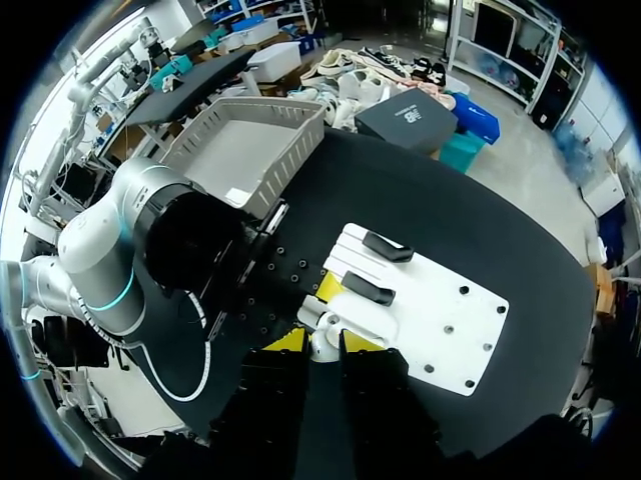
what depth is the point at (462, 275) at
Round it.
It's 0.27 metres away.
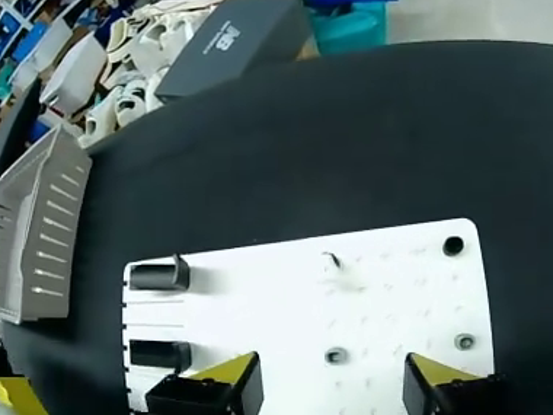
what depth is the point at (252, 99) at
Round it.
It's 0.29 metres away.
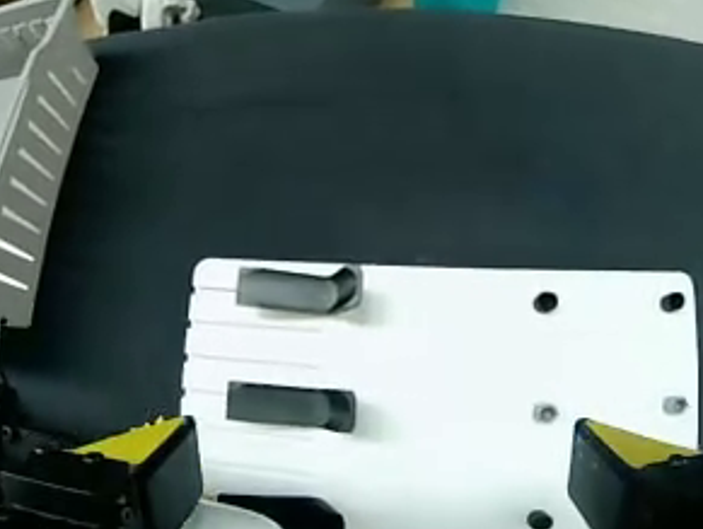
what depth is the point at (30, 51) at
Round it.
It's 0.34 metres away.
